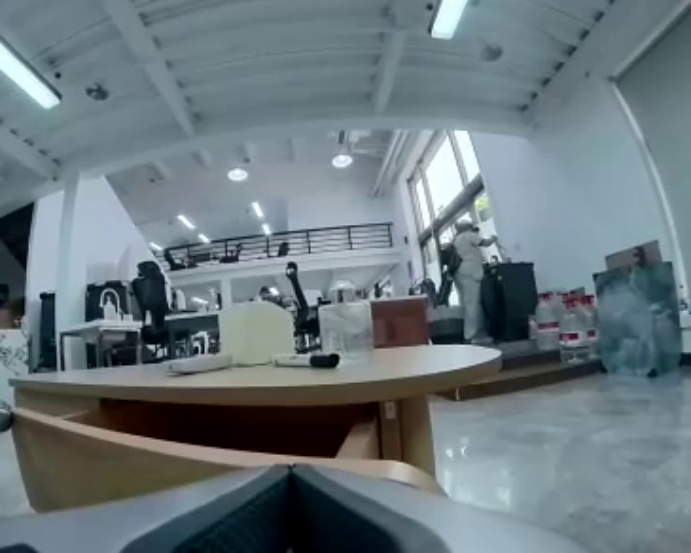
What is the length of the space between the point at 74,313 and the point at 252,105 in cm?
286.7

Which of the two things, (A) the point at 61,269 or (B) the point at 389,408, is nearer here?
(B) the point at 389,408

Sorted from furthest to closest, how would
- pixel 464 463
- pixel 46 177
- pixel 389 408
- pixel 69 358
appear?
pixel 46 177 → pixel 69 358 → pixel 464 463 → pixel 389 408

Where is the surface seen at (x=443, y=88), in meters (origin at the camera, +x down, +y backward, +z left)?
(-2.034, -2.896, -1.103)

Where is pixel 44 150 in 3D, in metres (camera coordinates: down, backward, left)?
(-1.658, -2.149, 3.342)

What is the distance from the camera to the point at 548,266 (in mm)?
3326

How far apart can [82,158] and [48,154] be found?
0.450 metres

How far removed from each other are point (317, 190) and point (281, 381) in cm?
671.5

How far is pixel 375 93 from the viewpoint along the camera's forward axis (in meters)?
2.753

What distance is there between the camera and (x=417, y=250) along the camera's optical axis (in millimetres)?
6619

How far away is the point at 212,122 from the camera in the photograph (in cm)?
269.5

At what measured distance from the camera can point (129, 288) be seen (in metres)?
2.582

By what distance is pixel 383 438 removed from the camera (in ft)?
0.755

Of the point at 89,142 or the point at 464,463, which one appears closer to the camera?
the point at 464,463

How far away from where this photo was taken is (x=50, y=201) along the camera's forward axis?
270.0cm

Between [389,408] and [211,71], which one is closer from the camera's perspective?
[389,408]

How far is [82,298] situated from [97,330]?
1.016 meters

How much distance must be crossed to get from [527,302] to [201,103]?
4051mm

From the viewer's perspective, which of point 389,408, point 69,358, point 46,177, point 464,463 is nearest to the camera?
point 389,408

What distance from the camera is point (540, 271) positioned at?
11.350ft

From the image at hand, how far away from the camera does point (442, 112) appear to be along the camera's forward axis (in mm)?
3054

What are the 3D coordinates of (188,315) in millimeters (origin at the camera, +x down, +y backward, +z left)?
(277, -1964, 1199)

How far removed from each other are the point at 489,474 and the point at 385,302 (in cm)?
150.0
